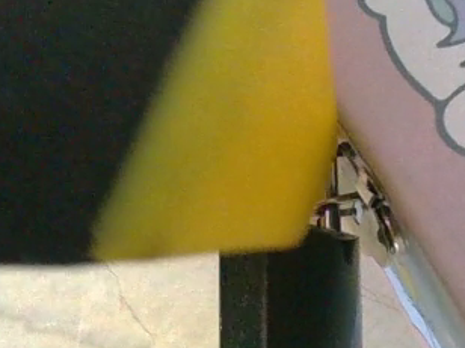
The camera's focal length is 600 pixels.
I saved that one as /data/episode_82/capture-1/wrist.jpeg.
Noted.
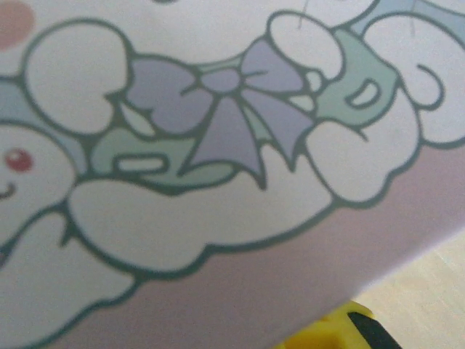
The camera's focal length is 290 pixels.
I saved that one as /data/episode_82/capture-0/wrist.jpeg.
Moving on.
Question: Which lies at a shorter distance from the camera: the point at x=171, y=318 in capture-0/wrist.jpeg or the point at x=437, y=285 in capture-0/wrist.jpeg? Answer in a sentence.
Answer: Between the point at x=171, y=318 in capture-0/wrist.jpeg and the point at x=437, y=285 in capture-0/wrist.jpeg, the one more in the foreground is the point at x=171, y=318 in capture-0/wrist.jpeg.

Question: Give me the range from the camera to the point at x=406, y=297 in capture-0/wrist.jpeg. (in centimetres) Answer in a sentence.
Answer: The point at x=406, y=297 in capture-0/wrist.jpeg appears at a camera distance of 11.7cm.

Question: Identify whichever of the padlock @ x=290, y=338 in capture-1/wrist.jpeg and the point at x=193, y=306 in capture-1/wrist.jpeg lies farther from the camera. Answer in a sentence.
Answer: Comparing the padlock @ x=290, y=338 in capture-1/wrist.jpeg with the point at x=193, y=306 in capture-1/wrist.jpeg, the object at greater depth is the point at x=193, y=306 in capture-1/wrist.jpeg.

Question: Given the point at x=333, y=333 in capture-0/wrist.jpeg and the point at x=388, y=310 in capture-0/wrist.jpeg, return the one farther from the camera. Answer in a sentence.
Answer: Comparing the point at x=333, y=333 in capture-0/wrist.jpeg with the point at x=388, y=310 in capture-0/wrist.jpeg, the object at greater depth is the point at x=388, y=310 in capture-0/wrist.jpeg.

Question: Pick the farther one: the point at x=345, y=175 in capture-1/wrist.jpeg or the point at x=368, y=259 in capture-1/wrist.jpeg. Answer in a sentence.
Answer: Depth comparison of the point at x=345, y=175 in capture-1/wrist.jpeg and the point at x=368, y=259 in capture-1/wrist.jpeg: the farther is the point at x=368, y=259 in capture-1/wrist.jpeg.

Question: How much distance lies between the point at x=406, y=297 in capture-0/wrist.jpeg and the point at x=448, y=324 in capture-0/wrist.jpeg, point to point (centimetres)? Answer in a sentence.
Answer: The vector from the point at x=406, y=297 in capture-0/wrist.jpeg to the point at x=448, y=324 in capture-0/wrist.jpeg has a length of 2.2cm.

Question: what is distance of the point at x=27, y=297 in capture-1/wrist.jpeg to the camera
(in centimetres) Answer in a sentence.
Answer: The distance between the lens and the point at x=27, y=297 in capture-1/wrist.jpeg is 16.2cm.

